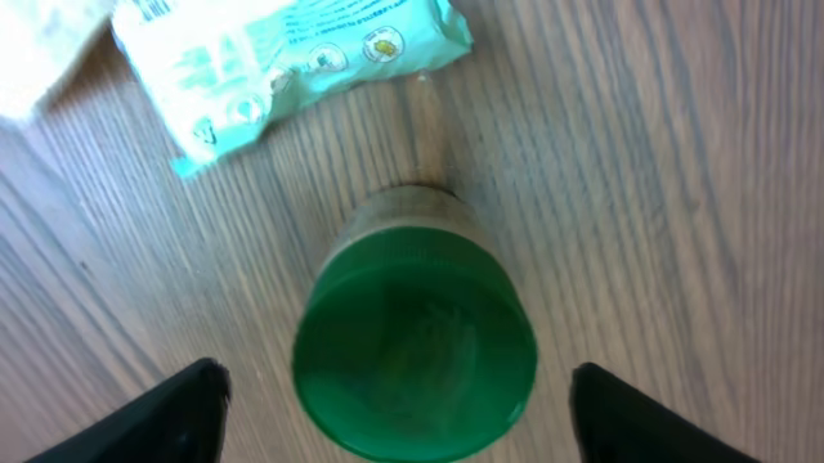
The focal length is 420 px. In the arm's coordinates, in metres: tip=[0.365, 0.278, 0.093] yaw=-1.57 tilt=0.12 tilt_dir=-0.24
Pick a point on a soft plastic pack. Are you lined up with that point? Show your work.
Soft plastic pack: at (238, 59)
Going straight down, the gripper lands at: (406, 351)
Error right in the picture ≈ -0.056 m
Error up in the picture ≈ 0.073 m
Picture right, in the arm's axes = (cos(yaw), sin(yaw)) = (cos(-1.57), sin(-1.57)) = (0.001, -1.000)
Picture up, in the arm's axes = (-sin(yaw), cos(yaw)) = (1.000, 0.001)
Move = error right * picture right + error up * picture up = -0.056 * (0.001, -1.000) + 0.073 * (1.000, 0.001) = (0.073, 0.056) m
New position = tip + move = (0.365, 0.278) + (0.073, 0.056) = (0.438, 0.334) m
Length of the move = sqrt(0.073^2 + 0.056^2) = 0.092 m
Lined up (within 0.02 m)? 0.092 >= 0.02, so no
